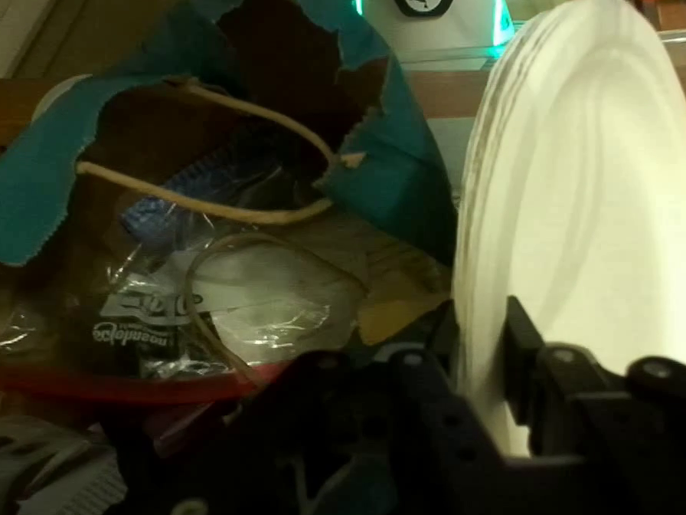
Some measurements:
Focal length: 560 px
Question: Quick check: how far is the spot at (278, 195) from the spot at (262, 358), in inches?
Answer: 5.4 inches

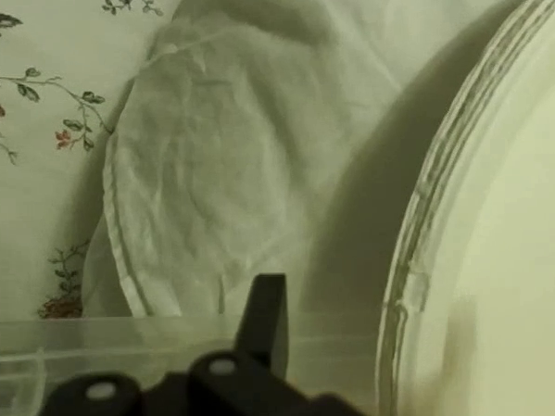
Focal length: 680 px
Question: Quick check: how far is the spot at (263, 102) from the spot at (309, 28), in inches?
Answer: 1.2 inches

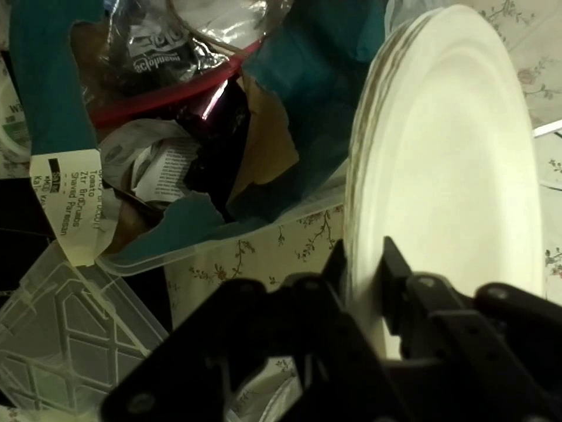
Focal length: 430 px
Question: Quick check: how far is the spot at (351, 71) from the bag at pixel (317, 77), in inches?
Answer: 1.3 inches

